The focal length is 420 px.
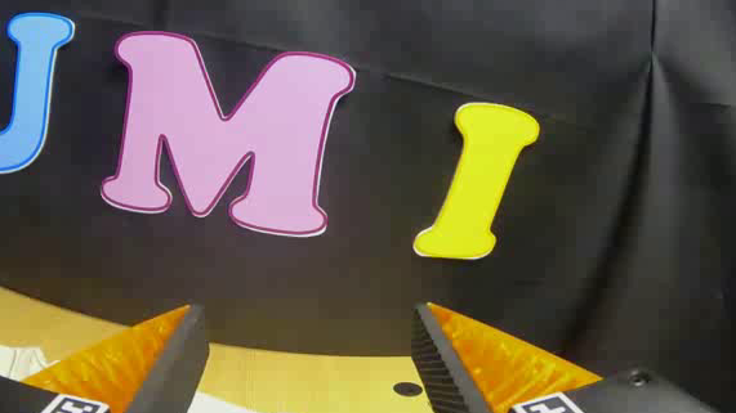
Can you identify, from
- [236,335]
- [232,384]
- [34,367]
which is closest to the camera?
[34,367]

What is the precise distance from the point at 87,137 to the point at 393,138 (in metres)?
0.484

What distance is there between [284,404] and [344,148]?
498 mm

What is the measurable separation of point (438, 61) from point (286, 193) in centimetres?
33.7

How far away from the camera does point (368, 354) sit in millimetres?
834

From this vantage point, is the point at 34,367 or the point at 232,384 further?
the point at 232,384

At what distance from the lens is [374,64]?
23.23 inches

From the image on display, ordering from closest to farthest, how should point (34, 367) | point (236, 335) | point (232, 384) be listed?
point (34, 367) → point (232, 384) → point (236, 335)

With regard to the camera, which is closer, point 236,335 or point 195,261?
point 195,261

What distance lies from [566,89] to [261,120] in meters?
0.554

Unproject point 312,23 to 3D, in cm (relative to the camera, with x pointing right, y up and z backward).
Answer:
(-7.7, 30.2, -54.7)

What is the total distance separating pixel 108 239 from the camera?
0.603 m

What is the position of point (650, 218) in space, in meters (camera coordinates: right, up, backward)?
(0.586, -0.059, -0.714)

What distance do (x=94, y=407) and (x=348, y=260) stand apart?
0.647m

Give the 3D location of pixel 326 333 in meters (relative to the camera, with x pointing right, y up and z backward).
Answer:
(-0.073, -0.290, -0.785)

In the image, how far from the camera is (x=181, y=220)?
2.012 ft

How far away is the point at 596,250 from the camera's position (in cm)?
81.8

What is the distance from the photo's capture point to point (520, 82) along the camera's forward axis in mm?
658

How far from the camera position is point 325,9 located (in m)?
0.545

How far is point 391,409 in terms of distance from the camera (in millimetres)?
655

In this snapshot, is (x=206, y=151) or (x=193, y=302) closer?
(x=206, y=151)

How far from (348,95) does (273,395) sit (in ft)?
1.915

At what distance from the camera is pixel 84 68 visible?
1.574 ft
